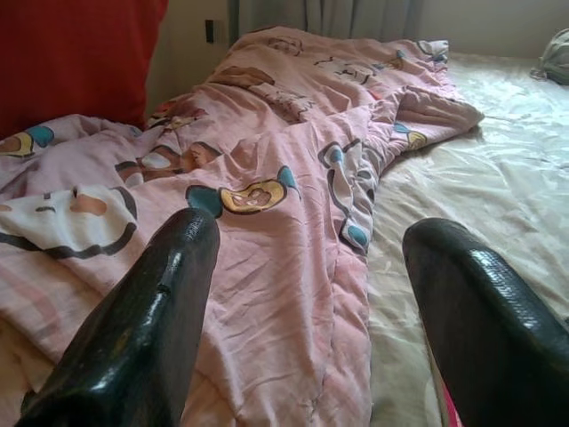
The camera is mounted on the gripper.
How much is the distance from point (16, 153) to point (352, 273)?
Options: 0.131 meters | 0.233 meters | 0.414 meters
0.414 meters
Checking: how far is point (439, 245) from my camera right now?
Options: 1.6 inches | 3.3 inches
3.3 inches
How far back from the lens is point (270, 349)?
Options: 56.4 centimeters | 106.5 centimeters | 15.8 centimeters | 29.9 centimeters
29.9 centimeters
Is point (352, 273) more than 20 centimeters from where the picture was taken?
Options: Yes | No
Yes
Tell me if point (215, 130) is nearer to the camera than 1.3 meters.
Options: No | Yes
Yes
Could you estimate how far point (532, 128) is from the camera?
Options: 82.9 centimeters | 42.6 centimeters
82.9 centimeters
